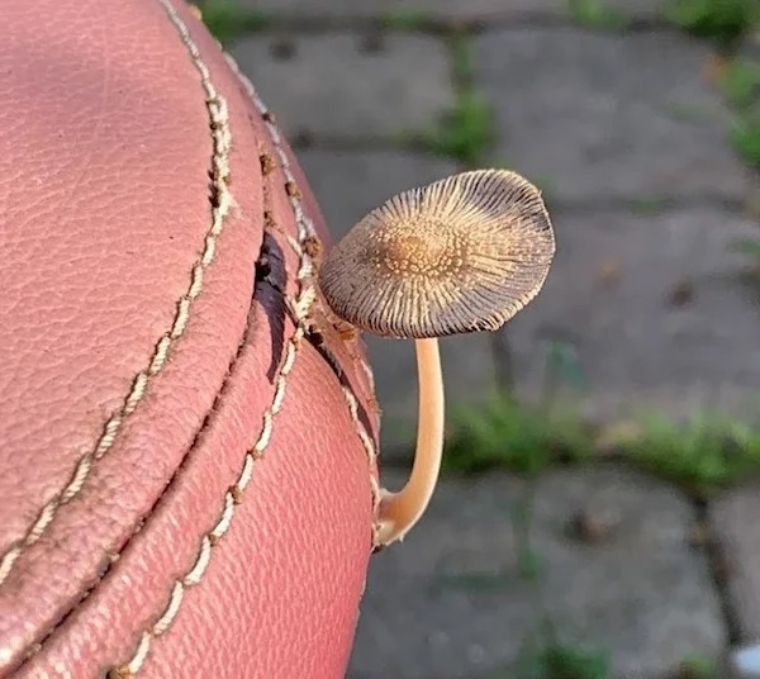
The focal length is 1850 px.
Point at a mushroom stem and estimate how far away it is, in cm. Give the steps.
Location: (423, 454)
Edges: (400, 537), (436, 340)
Span in pixels = sqrt((436 - 400)^2 + (537 - 340)^2) = 200 px
Physical span ≈ 3.1 cm
Distance = focal length * physical span / span in pixels = 1850 * 3.1 / 200 = 28.7 cm
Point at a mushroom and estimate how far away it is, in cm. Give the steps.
Location: (438, 289)
Edges: (378, 542), (476, 170)
Span in pixels = sqrt((476 - 378)^2 + (542 - 170)^2) = 385 px
Physical span ≈ 5.5 cm
Distance = focal length * physical span / span in pixels = 1850 * 5.5 / 385 = 26.4 cm
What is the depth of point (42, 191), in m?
0.248
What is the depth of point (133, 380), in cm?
23.5
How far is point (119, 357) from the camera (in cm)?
23.6
